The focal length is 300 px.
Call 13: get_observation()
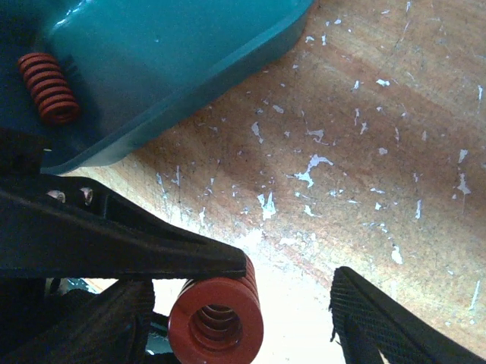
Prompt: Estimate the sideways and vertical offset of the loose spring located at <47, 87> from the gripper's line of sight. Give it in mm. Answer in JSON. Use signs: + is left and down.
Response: {"left_mm": 155, "down_mm": -35}

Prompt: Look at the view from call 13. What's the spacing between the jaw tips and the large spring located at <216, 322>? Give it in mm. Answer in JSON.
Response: {"estimate_mm": 18}

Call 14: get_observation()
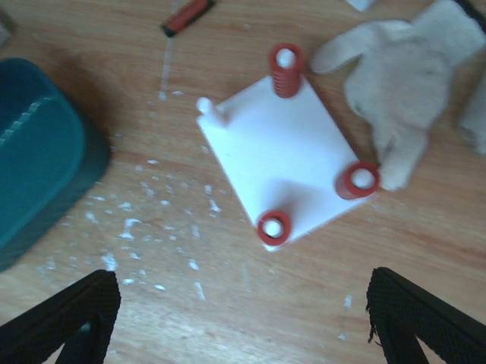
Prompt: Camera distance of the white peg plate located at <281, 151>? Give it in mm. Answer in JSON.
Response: {"estimate_mm": 298}

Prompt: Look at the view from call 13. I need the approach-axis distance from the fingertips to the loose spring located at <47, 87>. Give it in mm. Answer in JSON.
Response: {"estimate_mm": 164}

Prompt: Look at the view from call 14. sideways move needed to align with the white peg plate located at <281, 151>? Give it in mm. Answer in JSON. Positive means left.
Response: {"left_mm": -36}

